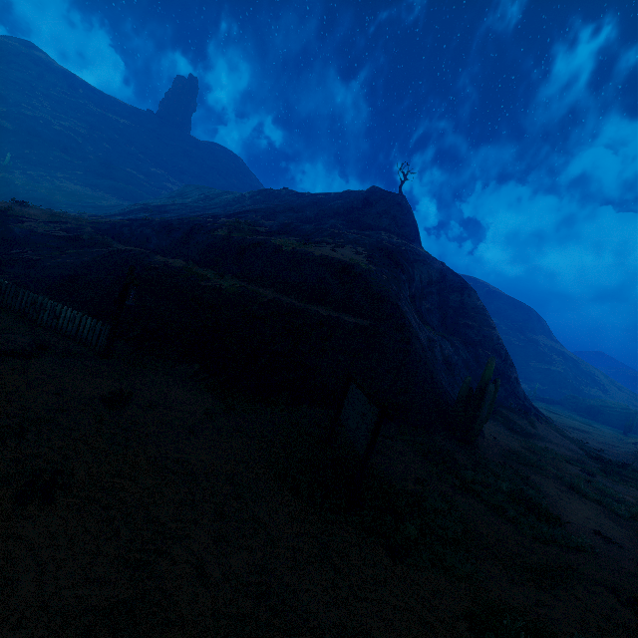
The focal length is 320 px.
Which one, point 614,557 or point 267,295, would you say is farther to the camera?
point 267,295

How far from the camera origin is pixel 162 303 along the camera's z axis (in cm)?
1330

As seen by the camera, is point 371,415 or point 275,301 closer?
point 371,415

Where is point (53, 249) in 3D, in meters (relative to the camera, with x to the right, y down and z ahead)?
(-17.94, -4.68, 21.55)

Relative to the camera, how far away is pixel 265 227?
29.0 meters

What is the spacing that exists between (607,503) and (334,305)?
44.5ft

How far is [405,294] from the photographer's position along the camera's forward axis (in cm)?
2252

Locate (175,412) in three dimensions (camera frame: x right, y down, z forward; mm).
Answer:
(-3728, 2429, 8312)

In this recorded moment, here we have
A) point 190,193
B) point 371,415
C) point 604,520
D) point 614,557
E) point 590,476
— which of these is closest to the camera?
point 371,415

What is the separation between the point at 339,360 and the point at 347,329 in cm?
151

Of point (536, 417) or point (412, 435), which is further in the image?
point (536, 417)

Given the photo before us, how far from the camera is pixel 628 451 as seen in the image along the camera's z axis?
29531mm

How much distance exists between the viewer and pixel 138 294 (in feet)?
45.3

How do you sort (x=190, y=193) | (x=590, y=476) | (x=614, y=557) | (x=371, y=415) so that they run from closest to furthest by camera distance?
(x=371, y=415)
(x=614, y=557)
(x=590, y=476)
(x=190, y=193)

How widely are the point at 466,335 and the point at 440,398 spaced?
53.7ft

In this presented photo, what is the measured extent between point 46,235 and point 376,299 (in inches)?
946

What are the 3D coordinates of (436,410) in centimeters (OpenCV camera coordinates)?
(573, 446, 1559)

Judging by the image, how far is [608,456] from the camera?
24953 millimetres

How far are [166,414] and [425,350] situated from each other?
1321 cm

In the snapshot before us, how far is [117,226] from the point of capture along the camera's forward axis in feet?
90.0

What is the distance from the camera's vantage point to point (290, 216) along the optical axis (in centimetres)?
3641

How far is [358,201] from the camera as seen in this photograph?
3975cm

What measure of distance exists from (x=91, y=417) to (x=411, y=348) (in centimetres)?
1276
